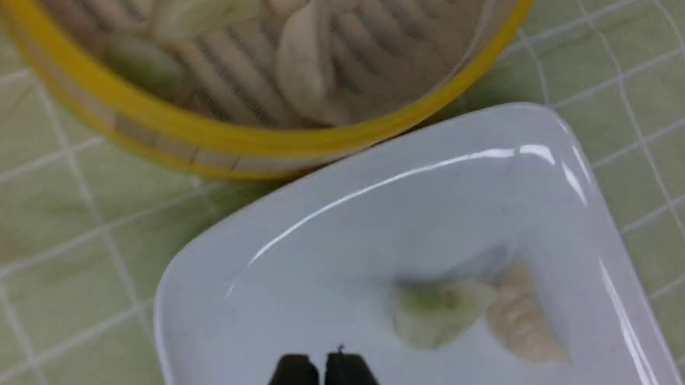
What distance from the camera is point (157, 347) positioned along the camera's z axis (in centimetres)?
30.1

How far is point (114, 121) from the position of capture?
0.29 metres

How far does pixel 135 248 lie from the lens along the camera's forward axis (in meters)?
0.32

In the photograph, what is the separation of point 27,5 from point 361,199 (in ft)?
0.56

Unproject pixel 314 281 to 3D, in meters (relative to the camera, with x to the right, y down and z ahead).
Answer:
(-0.014, 0.043, 0.337)

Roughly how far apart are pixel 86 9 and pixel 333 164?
129mm

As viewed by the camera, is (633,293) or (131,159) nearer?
(131,159)

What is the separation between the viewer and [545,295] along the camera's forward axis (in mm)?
375

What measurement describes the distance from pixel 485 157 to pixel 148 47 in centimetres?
17.8

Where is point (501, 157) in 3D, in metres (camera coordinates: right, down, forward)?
(0.083, -0.018, 0.375)

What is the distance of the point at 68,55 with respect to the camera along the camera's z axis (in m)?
0.26

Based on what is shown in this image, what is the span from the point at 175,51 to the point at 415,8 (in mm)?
124

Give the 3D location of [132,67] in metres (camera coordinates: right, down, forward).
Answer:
(-0.091, -0.054, 0.303)

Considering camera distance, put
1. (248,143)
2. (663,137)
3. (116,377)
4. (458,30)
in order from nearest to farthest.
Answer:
(248,143) → (116,377) → (458,30) → (663,137)

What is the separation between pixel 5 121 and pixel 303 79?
0.14 meters

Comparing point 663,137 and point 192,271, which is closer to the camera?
point 192,271

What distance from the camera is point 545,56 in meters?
0.41

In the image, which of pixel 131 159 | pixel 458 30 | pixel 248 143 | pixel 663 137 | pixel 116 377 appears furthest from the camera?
pixel 663 137

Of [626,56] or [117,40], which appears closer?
[117,40]

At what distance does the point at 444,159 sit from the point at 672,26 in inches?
7.27

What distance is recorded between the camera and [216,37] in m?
0.32

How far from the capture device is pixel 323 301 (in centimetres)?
33.7

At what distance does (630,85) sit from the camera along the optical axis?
1.393 feet
